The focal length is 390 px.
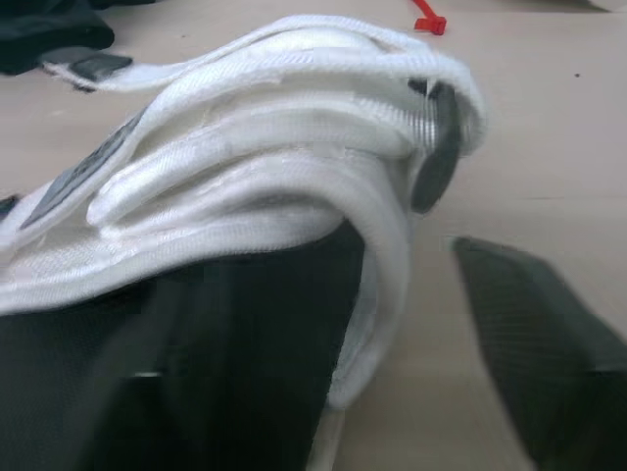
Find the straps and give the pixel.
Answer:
(293, 146)

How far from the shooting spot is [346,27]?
103 mm

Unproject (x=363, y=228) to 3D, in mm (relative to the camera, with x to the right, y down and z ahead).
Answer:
(10, -1, 85)

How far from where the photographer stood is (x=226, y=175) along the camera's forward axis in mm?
87

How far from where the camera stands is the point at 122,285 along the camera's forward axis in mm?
87

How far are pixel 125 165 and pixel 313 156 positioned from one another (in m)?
0.05

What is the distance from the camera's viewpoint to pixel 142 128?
0.303ft

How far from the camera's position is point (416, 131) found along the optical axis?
88mm

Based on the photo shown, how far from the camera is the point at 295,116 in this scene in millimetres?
83

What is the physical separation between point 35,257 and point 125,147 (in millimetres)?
38

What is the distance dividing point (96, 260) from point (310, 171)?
2.27 inches

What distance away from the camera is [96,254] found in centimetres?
9.3

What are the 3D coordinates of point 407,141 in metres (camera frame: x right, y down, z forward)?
(0.021, -0.020, 0.088)

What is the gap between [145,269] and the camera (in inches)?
3.40

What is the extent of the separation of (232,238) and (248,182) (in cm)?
1.3
